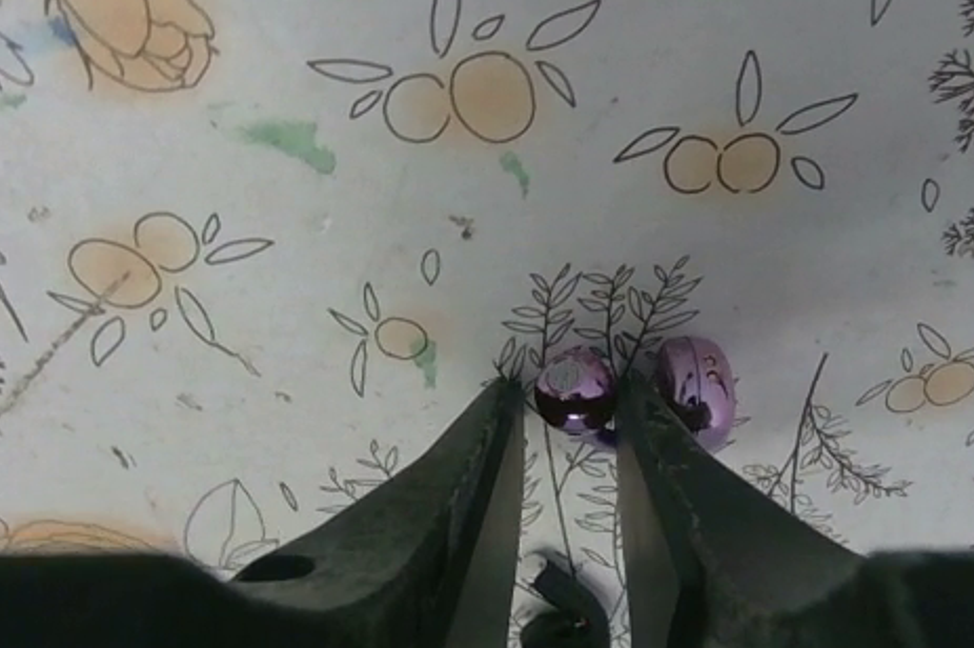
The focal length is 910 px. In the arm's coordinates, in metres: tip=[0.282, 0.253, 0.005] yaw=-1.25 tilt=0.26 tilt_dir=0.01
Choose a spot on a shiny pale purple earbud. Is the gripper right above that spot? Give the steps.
Shiny pale purple earbud: pixel (697, 386)
Going straight down, the gripper lands at: (567, 401)
Offset right in the image ~ 0.020 m
Offset up in the image ~ 0.007 m
Image right, in the arm's axes = (cos(yaw), sin(yaw)) = (cos(-1.25), sin(-1.25)) = (0.315, -0.949)
Image up, in the arm's axes = (-sin(yaw), cos(yaw)) = (0.949, 0.315)
Move = offset right * image right + offset up * image up = 0.020 * (0.315, -0.949) + 0.007 * (0.949, 0.315) = (0.013, -0.017) m
Target = tip + move = (0.282, 0.253) + (0.013, -0.017) = (0.295, 0.236) m
Length of the move = sqrt(0.013**2 + (-0.017)**2) = 0.021 m
Lined up (within 0.02 m)? 0.021 >= 0.02, so no
